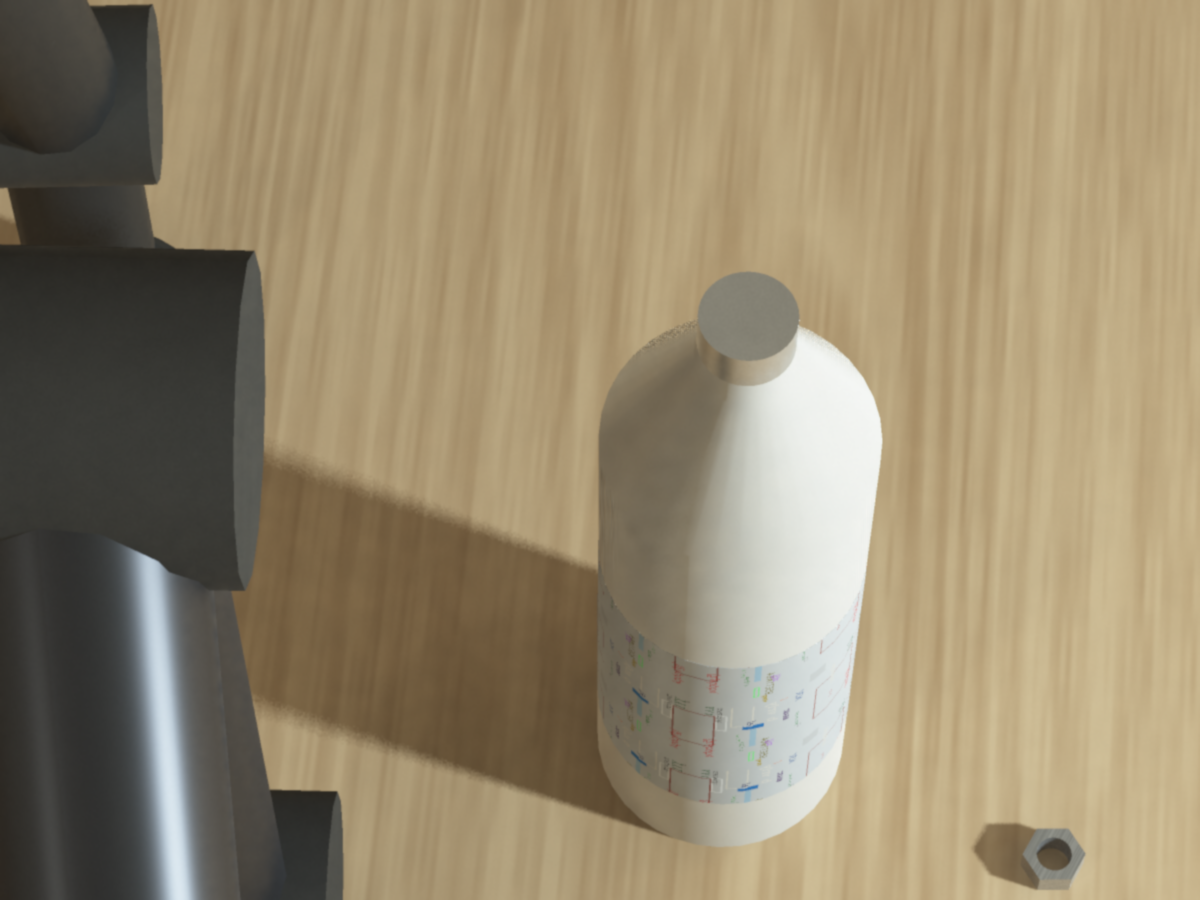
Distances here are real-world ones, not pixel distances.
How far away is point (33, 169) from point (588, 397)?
26.6 cm

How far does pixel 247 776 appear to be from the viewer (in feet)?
3.950

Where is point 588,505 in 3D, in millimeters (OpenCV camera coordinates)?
(-4, 20, 1594)

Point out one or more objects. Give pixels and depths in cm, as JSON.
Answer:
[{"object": "bottle", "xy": [731, 566], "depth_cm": 132.7}]

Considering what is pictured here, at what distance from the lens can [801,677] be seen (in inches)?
55.76

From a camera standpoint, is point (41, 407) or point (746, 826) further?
point (746, 826)

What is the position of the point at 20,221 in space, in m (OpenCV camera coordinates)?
(-0.201, -0.079, 1.502)

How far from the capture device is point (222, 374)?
3.222 feet

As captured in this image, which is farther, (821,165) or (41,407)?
(821,165)

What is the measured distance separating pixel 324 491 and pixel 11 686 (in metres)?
0.602

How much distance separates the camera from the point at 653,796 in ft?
4.958

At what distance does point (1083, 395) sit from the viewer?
161.5 centimetres

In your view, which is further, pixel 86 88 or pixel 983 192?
pixel 983 192

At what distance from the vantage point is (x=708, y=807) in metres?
1.501

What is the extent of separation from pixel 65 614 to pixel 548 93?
0.711m

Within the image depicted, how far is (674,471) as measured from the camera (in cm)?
131.4

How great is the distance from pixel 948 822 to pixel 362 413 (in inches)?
10.53

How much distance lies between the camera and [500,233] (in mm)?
1646
